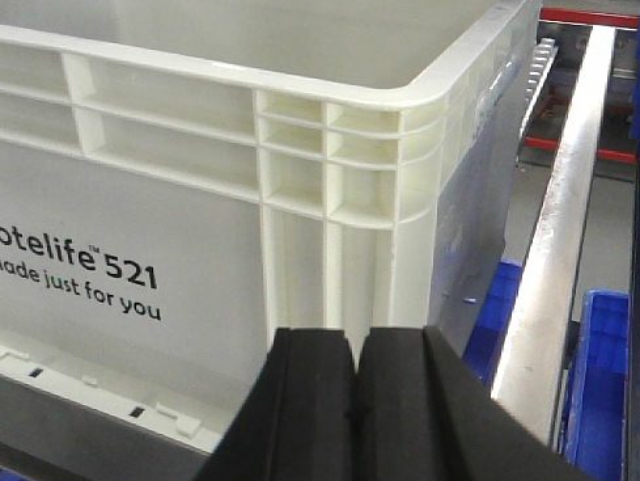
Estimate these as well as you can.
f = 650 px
* **pixel [80, 292] camera range (centimeters):** 34.7
* **pixel [458, 332] distance to camera (centimeters):** 43.6
* **distance camera to pixel [66, 182] (centimeters):** 30.6
* **viewer distance to pixel [600, 46] (centimeters):** 89.6
* **farther from lens, pixel [148, 20] or pixel [338, 299]:** pixel [148, 20]
* **pixel [191, 282] camera distance (centimeters):** 30.5
* **pixel [148, 20] to pixel [458, 332] straight line (centimeters):** 39.8
